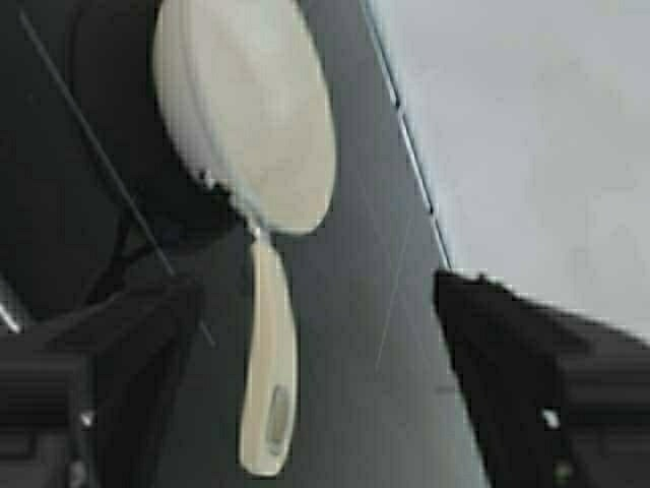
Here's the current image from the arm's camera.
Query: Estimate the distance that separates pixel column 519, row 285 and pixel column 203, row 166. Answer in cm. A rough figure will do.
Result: Pixel column 519, row 285 and pixel column 203, row 166 sit about 73 cm from each other.
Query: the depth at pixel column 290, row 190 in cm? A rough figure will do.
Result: Pixel column 290, row 190 is at a depth of 42 cm.
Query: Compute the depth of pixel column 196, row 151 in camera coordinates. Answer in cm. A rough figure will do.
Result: The camera's distance to pixel column 196, row 151 comes out to 34 cm.
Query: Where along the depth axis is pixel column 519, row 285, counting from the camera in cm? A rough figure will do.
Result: Along the camera's viewing axis, pixel column 519, row 285 is 98 cm out.
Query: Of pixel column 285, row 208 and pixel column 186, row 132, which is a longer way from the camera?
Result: Comparing pixel column 285, row 208 with pixel column 186, row 132, the object at greater depth is pixel column 285, row 208.
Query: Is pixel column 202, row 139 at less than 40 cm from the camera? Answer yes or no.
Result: Yes
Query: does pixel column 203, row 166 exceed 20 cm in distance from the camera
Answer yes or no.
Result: Yes
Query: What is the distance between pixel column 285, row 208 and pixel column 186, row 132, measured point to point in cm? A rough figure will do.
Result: Taking depth into account, pixel column 285, row 208 and pixel column 186, row 132 are 8 cm apart.
